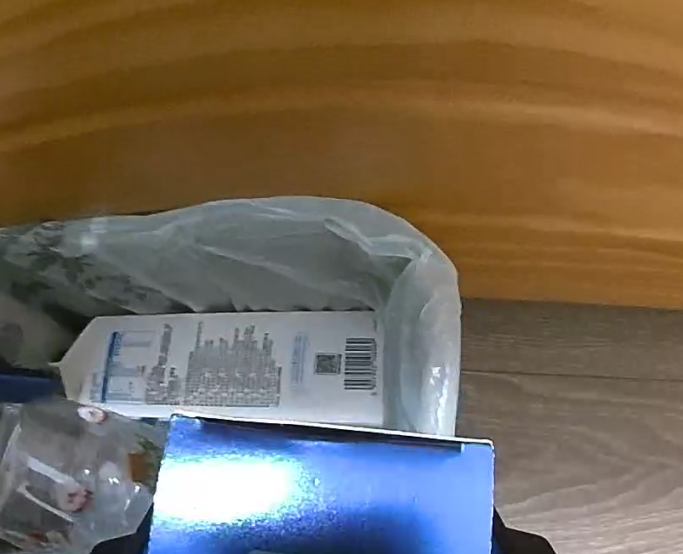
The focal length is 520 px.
Q1. Which is the more distant of point (376, 495) and point (235, 127)?
A. point (376, 495)
B. point (235, 127)
A1. B

Q2. What's the distance from my viewpoint to point (42, 213)?
A. 30.0 cm
B. 13.8 cm
A2. A

Q3. depth of point (626, 30)
A. 8.9 cm
B. 4.6 cm
C. 33.6 cm
D. 17.3 cm
A3. D

